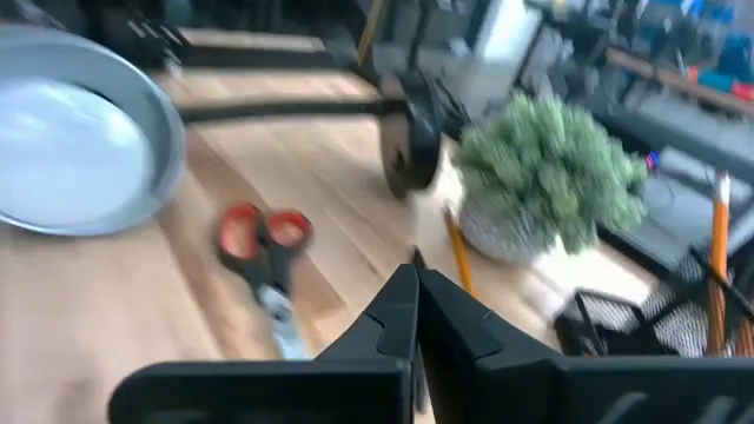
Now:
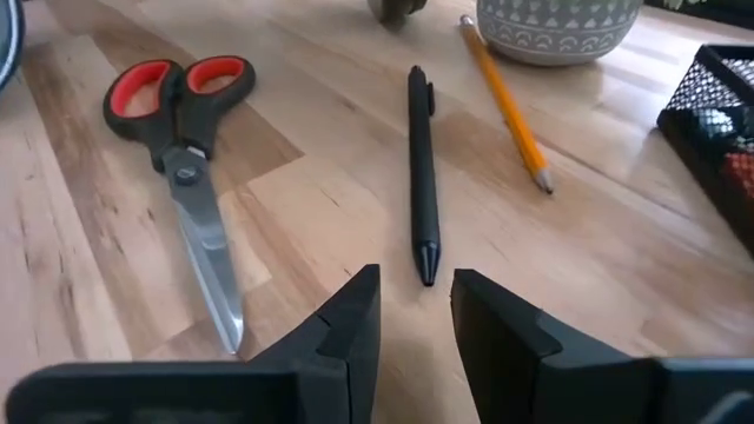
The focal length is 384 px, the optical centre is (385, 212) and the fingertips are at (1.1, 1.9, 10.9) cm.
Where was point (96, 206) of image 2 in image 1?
[218, 321]
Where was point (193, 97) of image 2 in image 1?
[277, 246]
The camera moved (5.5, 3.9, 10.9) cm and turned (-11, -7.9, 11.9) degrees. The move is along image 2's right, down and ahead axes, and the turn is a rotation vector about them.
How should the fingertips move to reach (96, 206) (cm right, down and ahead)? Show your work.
Match in image 1: (218, 321)
Lens distortion: small
Corrected for the turn = (218, 321) rotated by (11, 7.9, -11.9) degrees = (299, 266)
Shift in x = 299 - 96 = 203 px
Pixels from centre = 299 - 385 = -86 px
Depth = (focal length * move right - pixels from centre * move ahead) / shift = (384 * 5.5 - (-86) * 10.9) / 203 = (2112 - (-937.4)) / 203 = 3049.4 / 203 = 15.0 cm
Right of the camera: about -11.5 cm
Down from the camera: about -0.2 cm
From the fingertips = (right, down, depth) - fingertips = (-11.5, -0.2, 15.0) - (1.1, 1.9, 10.9) = (-12.6, -2.1, 4.1) cm
If I closed now, would that point be between the fingertips? no
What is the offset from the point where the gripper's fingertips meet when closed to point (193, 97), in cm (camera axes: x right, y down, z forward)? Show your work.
Match in image 1: (277, 246)
Lens distortion: small
Corrected for the turn = (277, 246) rotated by (11, 7.9, -11.9) degrees = (334, 188)
Shift in x = 334 - 193 = 141 px
Pixels from centre = 334 - 385 = -51 px
Depth = (focal length * move right - pixels from centre * move ahead) / shift = (384 * 5.5 - (-51) * 10.9) / 141 = (2112 - (-555.9)) / 141 = 2667.9 / 141 = 18.9 cm
Right of the camera: about -9.6 cm
Down from the camera: about -5.7 cm
From the fingertips = (right, down, depth) - fingertips = (-9.6, -5.7, 18.9) - (1.1, 1.9, 10.9) = (-10.7, -7.6, 8.0) cm
If I closed now, would that point be between the fingertips? no
